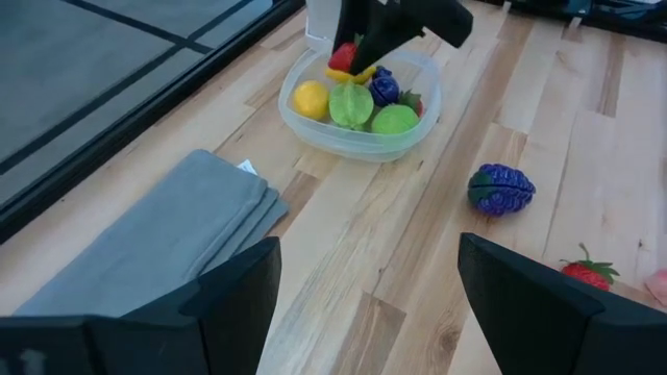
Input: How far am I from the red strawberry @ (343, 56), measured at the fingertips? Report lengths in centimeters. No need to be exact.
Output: Roughly 29 cm.
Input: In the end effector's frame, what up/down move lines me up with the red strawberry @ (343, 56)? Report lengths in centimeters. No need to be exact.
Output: 7 cm up.
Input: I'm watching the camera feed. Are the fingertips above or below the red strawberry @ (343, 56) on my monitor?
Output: Below.
